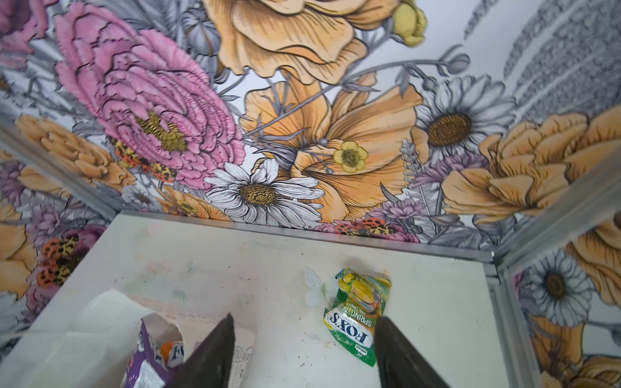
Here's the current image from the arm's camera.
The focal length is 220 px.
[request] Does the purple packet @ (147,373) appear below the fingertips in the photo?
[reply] Yes
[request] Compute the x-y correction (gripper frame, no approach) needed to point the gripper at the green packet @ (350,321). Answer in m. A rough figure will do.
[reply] 0.09 meters right; 0.28 meters down
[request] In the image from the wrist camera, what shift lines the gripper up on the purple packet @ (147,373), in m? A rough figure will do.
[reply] 0.20 meters left; 0.22 meters down
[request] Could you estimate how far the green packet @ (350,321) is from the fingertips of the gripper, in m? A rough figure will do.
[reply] Approx. 0.36 meters
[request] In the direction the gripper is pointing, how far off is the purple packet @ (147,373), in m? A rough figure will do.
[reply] Approx. 0.10 meters
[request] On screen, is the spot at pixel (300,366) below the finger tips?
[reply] Yes
